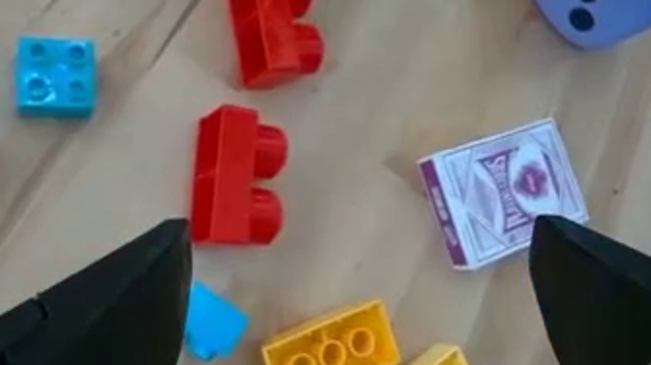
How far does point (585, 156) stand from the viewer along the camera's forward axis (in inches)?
16.28

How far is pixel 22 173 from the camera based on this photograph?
278 mm

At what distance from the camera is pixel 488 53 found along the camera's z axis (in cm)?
39.5

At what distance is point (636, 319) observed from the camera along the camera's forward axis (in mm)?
80

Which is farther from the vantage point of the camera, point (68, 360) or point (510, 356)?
point (510, 356)

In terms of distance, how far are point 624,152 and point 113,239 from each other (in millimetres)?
333

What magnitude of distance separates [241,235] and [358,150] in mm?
95

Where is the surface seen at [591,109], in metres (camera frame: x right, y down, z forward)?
(0.178, -0.049, 0.422)

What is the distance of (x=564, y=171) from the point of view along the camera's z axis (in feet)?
1.244

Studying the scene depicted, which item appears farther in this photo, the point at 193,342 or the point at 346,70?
the point at 346,70

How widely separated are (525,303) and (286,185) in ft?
0.525

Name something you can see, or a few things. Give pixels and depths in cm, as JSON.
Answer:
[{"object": "yellow three-stud brick", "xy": [333, 356], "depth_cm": 30.5}, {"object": "purple-backed picture card", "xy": [504, 189], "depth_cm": 36.0}]

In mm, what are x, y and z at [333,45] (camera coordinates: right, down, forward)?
(4, -77, 351)

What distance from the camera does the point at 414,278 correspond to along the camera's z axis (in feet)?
1.145

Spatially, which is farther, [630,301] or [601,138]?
[601,138]

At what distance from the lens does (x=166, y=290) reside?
0.093m

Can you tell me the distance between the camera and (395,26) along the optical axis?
370 millimetres

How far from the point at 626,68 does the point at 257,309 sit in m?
0.312
